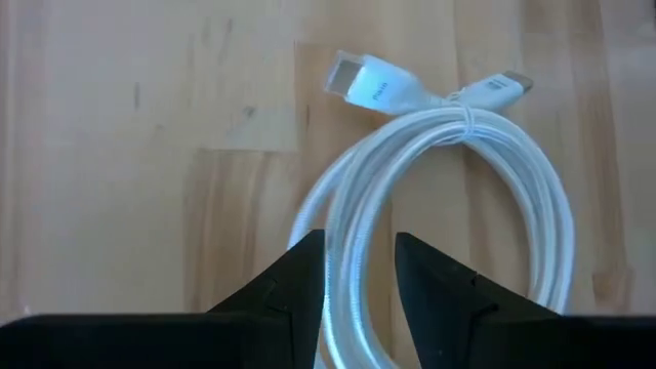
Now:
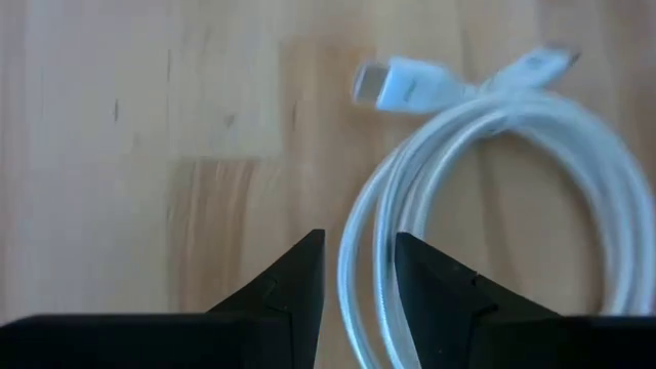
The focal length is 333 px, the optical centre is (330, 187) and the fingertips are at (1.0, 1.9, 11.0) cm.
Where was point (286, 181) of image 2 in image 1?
[300, 176]
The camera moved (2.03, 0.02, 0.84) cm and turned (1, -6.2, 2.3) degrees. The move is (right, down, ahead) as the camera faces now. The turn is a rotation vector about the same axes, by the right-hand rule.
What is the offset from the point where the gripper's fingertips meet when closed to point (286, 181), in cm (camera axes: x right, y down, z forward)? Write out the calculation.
In image 1: (300, 176)
Lens distortion: small
Corrected for the turn = (300, 176) rotated by (-1, 6.2, -2.3) degrees = (336, 182)
Shift in x = 336 - 286 = 50 px
Pixels from centre = 336 - 330 = 6 px
Depth = (focal length * move right - pixels from centre * move ahead) / shift = (333 * 2.03 - 6 * 0.84) / 50 = (675.99 - 5.04) / 50 = 670.95 / 50 = 13.4 cm
Right of the camera = (x - centre x) * depth / focal length = (286 - 330) * 13.4 / 333 = -1.8 cm
Down from the camera = (y - centre y) * depth / focal length = (181 - 187) * 13.4 / 333 = -0.2 cm
From the fingertips = (right, down, depth) - fingertips = (-1.8, -0.2, 13.4) - (1.0, 1.9, 11.0) = (-2.8, -2.1, 2.4) cm
Would the fingertips close on that exact spot? no
